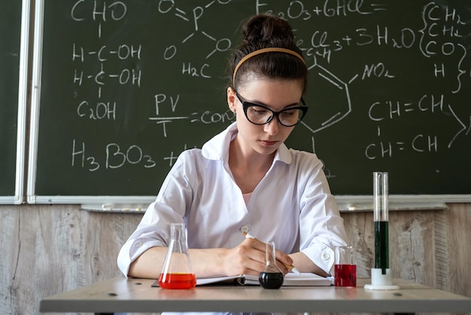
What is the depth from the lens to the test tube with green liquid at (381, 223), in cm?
137.5
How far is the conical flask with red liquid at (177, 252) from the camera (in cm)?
129.8
